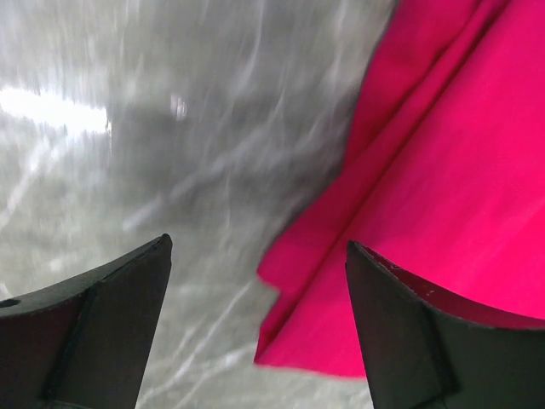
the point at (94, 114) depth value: 130 mm
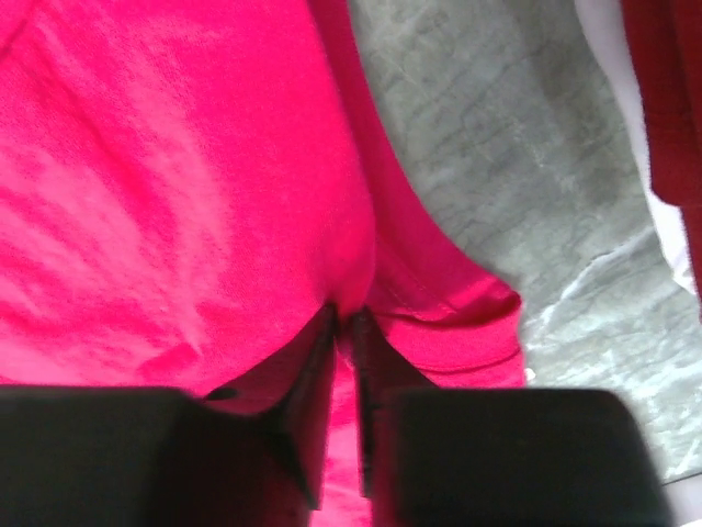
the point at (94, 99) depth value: 110 mm
